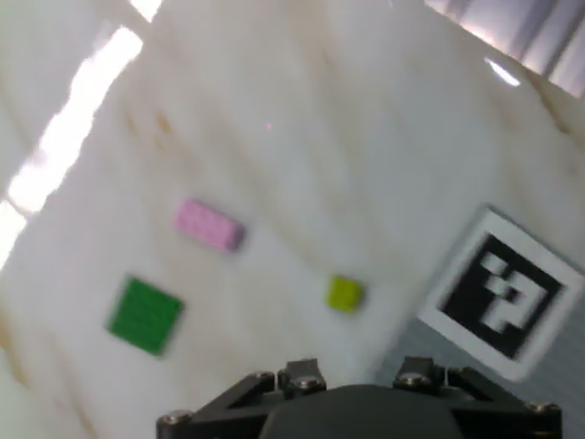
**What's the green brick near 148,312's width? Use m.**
around 0.032m

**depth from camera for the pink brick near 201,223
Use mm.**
around 298mm

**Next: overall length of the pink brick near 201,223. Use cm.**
around 3.5cm

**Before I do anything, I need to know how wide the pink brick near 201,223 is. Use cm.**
around 1.8cm

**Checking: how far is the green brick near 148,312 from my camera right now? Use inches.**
around 12.0in

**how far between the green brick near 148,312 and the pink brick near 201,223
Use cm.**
around 5.8cm

